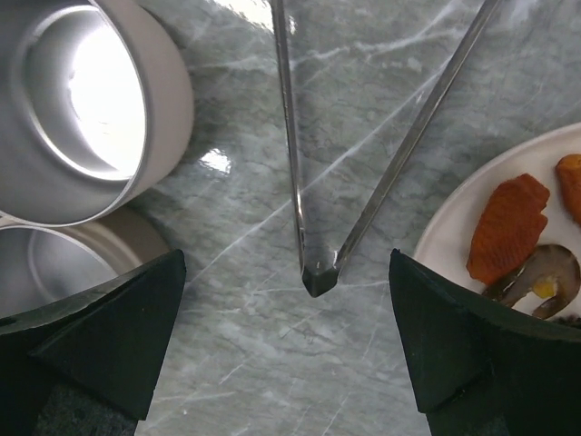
Query: Determine the axial distance between the fingertips and the plate seen at (442, 249).
Result: 4.3 cm
Query: Does the food seen at (511, 224) appear on the left or right relative to the tool tip?
Result: Right
Query: Relative to my gripper, is the plate seen at (442, 249) on the left or the right?
Result: Right
Query: Estimate the camera's range to the food seen at (511, 224).
Result: 19.6 cm
